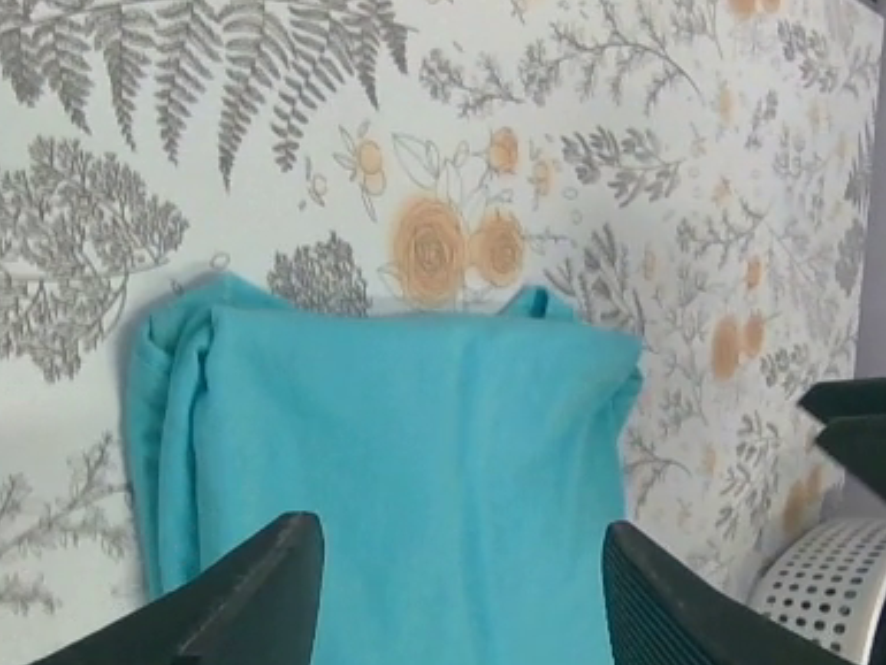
Sideways distance, fingertips to the teal fabric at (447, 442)? Answer: Compared with the fingertips, the teal fabric sits off to the side by 0.005 m left.
Give the along-axis distance from the fingertip plane to the teal fabric. Answer: Along the tool axis, the teal fabric sits beyond the tool tip by 0.118 m.
